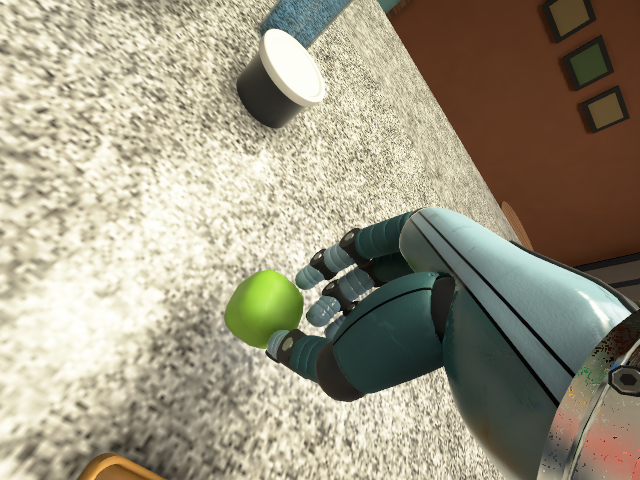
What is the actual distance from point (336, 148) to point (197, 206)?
0.739 feet

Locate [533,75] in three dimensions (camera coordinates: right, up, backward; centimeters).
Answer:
(207.4, 159.8, -301.8)

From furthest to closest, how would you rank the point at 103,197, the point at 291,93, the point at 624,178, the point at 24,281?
the point at 624,178, the point at 291,93, the point at 103,197, the point at 24,281

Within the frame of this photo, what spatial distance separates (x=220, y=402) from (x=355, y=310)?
0.504ft

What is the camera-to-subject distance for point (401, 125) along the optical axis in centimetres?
60.8

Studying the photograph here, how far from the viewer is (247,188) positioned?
271 millimetres

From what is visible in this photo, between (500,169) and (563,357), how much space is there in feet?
14.131

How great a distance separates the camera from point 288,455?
0.714 ft

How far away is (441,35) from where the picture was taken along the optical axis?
9.989 ft

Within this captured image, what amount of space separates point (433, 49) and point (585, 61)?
1327 millimetres

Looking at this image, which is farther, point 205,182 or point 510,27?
point 510,27

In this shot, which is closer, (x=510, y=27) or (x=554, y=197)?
(x=510, y=27)

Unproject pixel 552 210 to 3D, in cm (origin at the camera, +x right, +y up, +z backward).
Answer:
(286.4, 36.3, -382.7)

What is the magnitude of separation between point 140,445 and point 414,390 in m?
0.282

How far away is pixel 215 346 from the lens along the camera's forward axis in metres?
0.206

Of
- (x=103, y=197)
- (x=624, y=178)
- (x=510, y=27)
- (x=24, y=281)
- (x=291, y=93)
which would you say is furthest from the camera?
(x=624, y=178)

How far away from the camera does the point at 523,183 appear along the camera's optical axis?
3.726 metres

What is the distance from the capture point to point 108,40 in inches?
8.78

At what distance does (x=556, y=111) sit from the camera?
3149mm

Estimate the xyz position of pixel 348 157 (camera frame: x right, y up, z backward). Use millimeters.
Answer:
(38, 111, -417)

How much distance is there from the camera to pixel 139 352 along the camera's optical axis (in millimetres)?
174

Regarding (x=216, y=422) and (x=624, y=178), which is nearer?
(x=216, y=422)

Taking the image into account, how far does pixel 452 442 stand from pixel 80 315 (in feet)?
1.333
